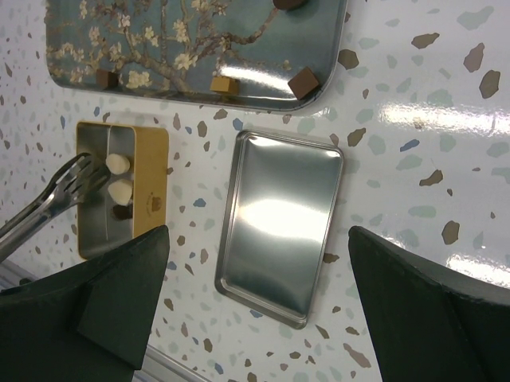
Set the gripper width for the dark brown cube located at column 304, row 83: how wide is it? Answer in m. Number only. 0.023
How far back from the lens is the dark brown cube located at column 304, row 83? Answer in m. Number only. 0.281
